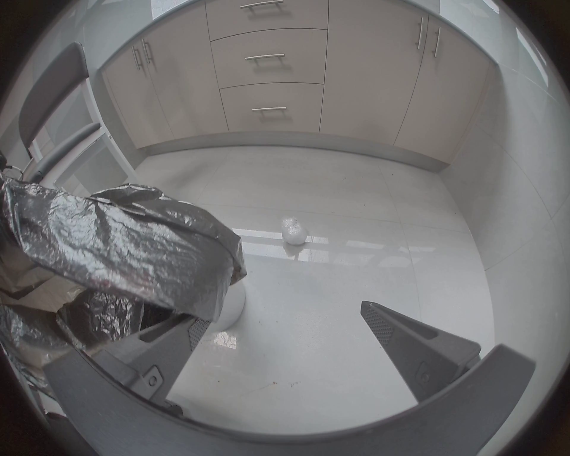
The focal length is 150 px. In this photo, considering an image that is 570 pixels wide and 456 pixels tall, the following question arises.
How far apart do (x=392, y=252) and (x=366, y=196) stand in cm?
24.4

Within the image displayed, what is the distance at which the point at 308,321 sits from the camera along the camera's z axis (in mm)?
335

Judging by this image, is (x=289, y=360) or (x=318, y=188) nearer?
(x=289, y=360)

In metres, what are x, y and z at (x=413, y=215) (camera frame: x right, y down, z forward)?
(0.516, -0.053, 0.506)

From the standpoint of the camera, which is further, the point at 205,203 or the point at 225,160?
the point at 225,160

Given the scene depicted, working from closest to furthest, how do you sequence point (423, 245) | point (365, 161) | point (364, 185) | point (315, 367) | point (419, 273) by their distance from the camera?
point (315, 367), point (419, 273), point (423, 245), point (364, 185), point (365, 161)

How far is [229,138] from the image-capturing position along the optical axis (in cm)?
77.0

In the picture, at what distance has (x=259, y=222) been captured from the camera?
0.50 m

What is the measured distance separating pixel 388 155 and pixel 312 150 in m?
0.43

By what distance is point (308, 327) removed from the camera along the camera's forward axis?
0.33 m

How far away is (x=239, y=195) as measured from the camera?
57.5cm

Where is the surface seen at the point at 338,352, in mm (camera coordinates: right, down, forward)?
(126, 291, 289)

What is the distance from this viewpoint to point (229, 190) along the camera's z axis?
594 millimetres

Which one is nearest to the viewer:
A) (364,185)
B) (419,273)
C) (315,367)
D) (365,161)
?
(315,367)

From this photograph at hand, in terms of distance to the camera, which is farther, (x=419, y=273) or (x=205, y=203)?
(x=205, y=203)

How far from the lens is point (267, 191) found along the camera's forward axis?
22.92 inches

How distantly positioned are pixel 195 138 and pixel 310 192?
0.79 m

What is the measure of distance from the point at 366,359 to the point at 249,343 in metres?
0.28

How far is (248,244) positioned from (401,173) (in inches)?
32.05

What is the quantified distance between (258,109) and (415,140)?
759 millimetres

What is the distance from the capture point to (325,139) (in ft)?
2.32

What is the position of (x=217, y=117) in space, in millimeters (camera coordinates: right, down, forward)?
(-333, -545, 619)

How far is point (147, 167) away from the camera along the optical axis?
0.78 meters
